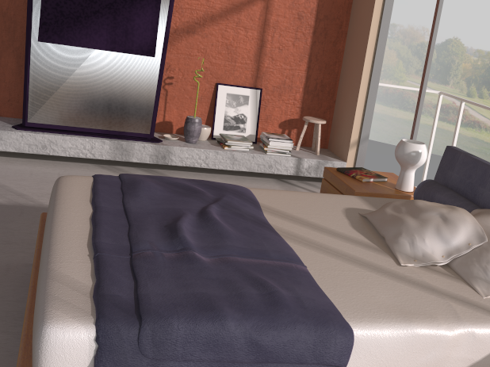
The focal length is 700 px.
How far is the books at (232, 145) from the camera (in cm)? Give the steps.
Edges: (218, 143), (252, 147)
Real size ≈ 33.1 cm
Apparent size = √((252 − 218)² + (147 − 143)²) = 34 px
Depth = focal length × real size ÷ apparent size = 700 × 33.1 ÷ 34 = 681.5 cm
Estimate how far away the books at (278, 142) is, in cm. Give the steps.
Edges: (259, 138), (293, 143)
Real size ≈ 32.7 cm
Apparent size = √((293 − 259)² + (143 − 138)²) = 34 px
Depth = focal length × real size ÷ apparent size = 700 × 32.7 ÷ 34 = 673.2 cm
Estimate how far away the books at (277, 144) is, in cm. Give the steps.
Edges: (262, 144), (293, 145)
Real size ≈ 29.7 cm
Apparent size = √((293 − 262)² + (145 − 144)²) = 31 px
Depth = focal length × real size ÷ apparent size = 700 × 29.7 ÷ 31 = 670.6 cm
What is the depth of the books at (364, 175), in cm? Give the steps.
Edges: (336, 169), (387, 180)
Real size ≈ 37.1 cm
Apparent size = √((387 − 336)² + (180 − 169)²) = 52 px
Depth = focal length × real size ÷ apparent size = 700 × 37.1 ÷ 52 = 499.4 cm
